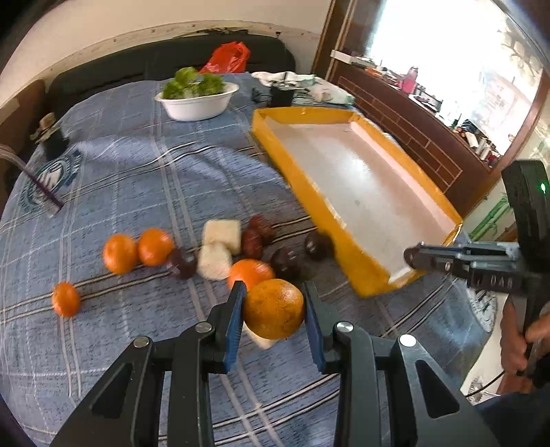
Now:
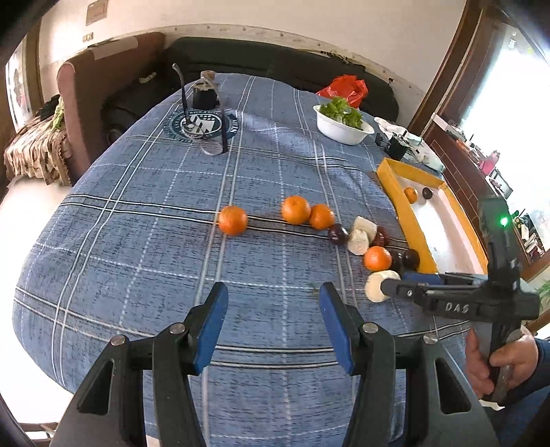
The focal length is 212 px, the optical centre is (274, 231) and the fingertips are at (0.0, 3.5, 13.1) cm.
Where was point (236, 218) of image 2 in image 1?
[63, 296]
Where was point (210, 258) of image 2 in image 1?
[67, 349]
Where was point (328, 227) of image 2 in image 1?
[165, 259]
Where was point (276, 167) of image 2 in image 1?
[112, 196]
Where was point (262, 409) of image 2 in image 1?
out of view
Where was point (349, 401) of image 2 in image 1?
out of view
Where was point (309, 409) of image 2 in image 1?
out of view
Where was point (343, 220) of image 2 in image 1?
[198, 230]
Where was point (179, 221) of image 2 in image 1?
[38, 315]
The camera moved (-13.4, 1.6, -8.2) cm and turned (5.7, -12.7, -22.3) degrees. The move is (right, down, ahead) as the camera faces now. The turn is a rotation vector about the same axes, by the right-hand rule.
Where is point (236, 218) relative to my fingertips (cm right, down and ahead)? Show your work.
Same point in image 1: (63, 296)
Lens distortion: too large to triangulate
Estimated depth: about 22.8 cm
Right of the camera = (x - centre x) * depth / focal length = (236 - 274) * 22.8 / 212 = -4.1 cm
Down from the camera = (y - centre y) * depth / focal length = (218 - 231) * 22.8 / 212 = -1.4 cm
From the fingertips = (right, down, depth) - fingertips = (-4.1, -1.4, 22.8) - (0.0, 3.5, 13.1) = (-4.1, -4.9, 9.7) cm
Between the fingers? no
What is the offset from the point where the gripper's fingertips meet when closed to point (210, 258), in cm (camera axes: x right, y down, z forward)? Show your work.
Same point in image 1: (67, 349)
Lens distortion: too large to triangulate
Estimated depth: about 21.9 cm
Right of the camera: about -6.8 cm
Down from the camera: about 2.9 cm
From the fingertips = (right, down, depth) - fingertips = (-6.8, 2.9, 21.9) - (0.0, 3.5, 13.1) = (-6.8, -0.6, 8.8) cm
Between the fingers? no
